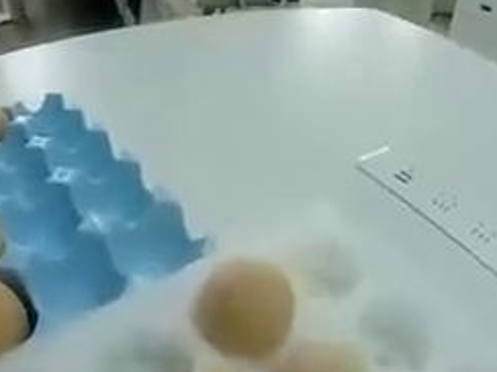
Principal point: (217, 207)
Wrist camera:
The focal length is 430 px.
I need the 3D location of the white power strip in the camera's coordinate frame (x right, y up, z forward). What is it in millimetres? Answer: (182, 9, 314)
From the gripper camera's point of view, where exactly is the brown egg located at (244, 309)? Please answer with x, y, z in millimetres using the axes x right, y up, z forward. Answer: (10, -39, 171)
